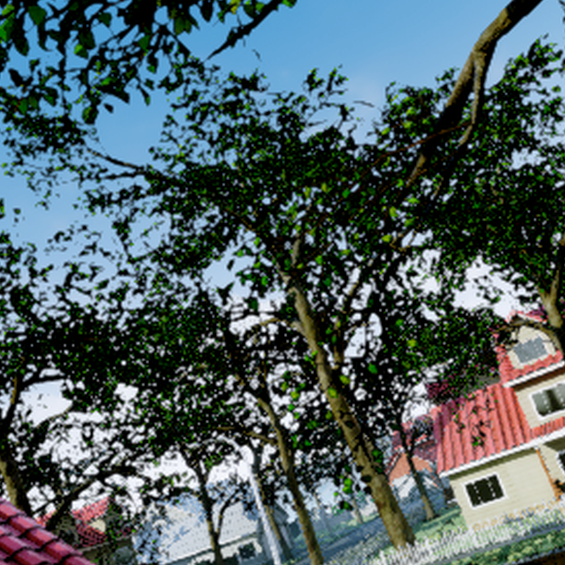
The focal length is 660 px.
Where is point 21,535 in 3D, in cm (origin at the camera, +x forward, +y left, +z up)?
(1008, 393, -384)

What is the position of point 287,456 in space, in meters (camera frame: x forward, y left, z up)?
(41.43, -0.45, -11.00)

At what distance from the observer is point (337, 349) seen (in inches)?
1368

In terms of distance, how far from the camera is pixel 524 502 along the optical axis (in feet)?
105

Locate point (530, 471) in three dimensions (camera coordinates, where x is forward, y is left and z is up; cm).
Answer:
(3215, -1238, -934)

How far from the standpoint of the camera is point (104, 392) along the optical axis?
1499cm

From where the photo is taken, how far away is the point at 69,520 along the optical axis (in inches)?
1910

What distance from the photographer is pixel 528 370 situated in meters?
31.5

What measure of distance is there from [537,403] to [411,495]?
164 ft

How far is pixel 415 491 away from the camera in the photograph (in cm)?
7751

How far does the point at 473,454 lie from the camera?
109 feet

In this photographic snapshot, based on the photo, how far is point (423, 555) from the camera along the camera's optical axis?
31.7 meters

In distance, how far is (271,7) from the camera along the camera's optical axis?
13.0 ft
